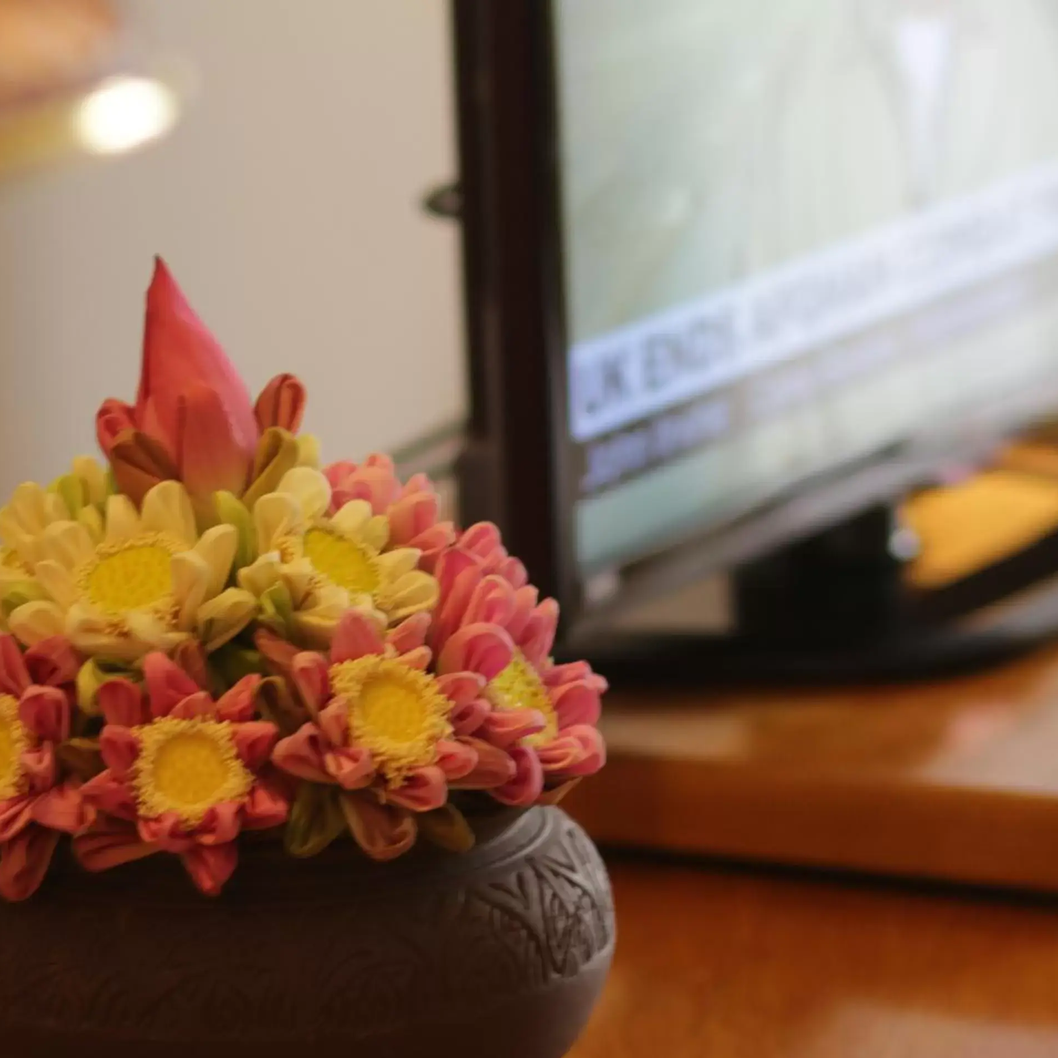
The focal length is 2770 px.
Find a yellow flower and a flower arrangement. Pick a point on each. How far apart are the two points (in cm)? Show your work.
Yellow flower: pixel (127, 575), depth ≈ 78.1 cm
Flower arrangement: pixel (216, 653), depth ≈ 78.8 cm
Offset in the image plane ≈ 3.4 cm
Depth offset = 78.8 − 78.1 = 0.7 cm
Total distance = √(offset in the image plane² + depth offset²) = √(3.4² + 0.7²) = 3.5 cm
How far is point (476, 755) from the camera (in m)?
0.761
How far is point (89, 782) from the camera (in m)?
0.759
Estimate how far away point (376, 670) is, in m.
0.763
